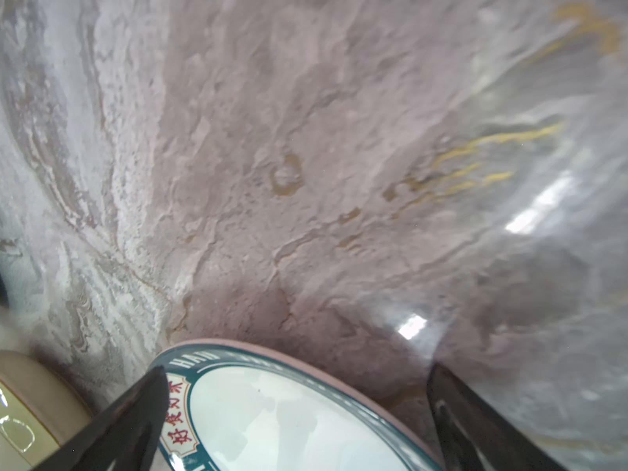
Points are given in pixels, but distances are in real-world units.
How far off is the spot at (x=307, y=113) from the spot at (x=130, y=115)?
~76mm
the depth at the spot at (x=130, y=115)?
~101mm
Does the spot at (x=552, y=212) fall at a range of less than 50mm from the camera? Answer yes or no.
no
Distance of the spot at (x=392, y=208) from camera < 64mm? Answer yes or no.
no
